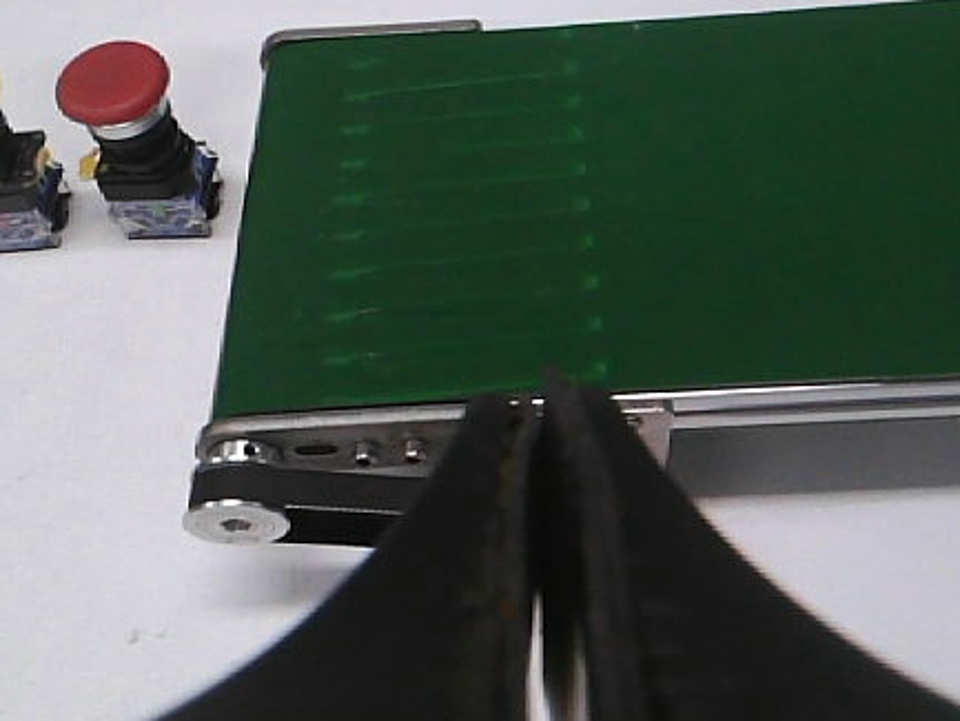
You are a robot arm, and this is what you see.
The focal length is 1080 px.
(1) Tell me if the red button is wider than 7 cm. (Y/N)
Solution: N
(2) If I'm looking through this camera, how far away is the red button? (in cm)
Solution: The camera is 37.6 cm from the red button.
